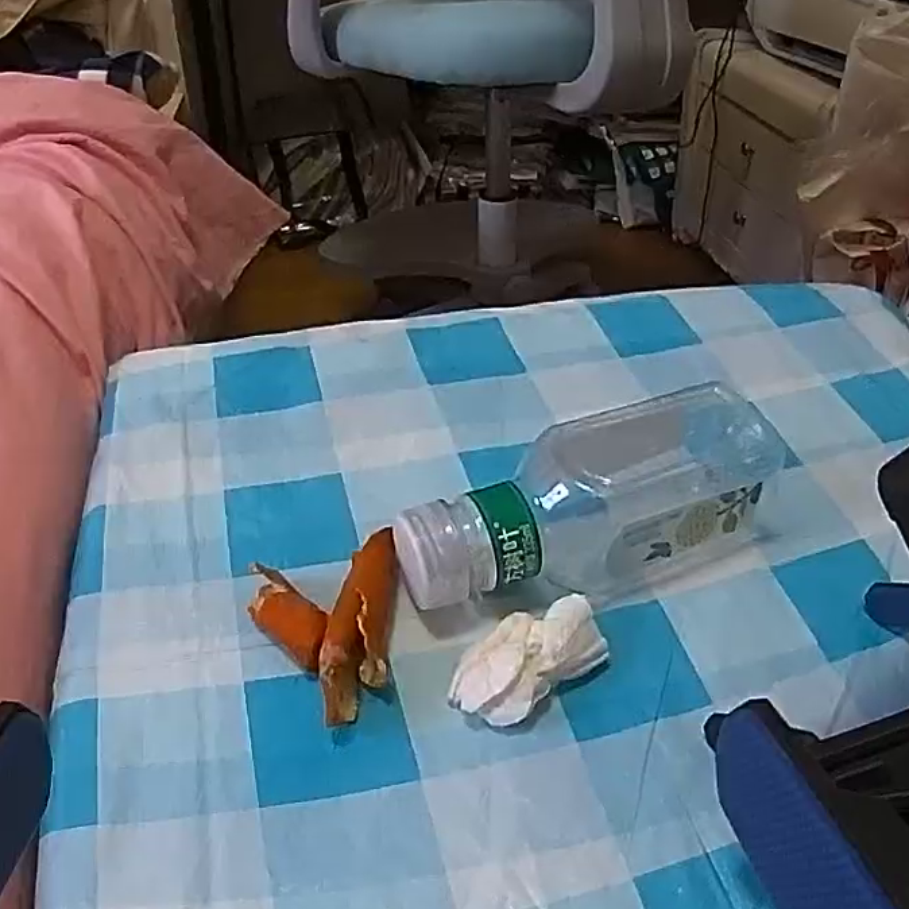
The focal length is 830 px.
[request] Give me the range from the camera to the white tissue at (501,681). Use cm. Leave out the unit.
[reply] 27.2
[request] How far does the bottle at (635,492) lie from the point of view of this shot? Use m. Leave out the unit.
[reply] 0.297
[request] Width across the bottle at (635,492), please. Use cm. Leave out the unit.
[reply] 6.9
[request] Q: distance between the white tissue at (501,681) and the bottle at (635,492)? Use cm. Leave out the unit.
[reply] 8.6
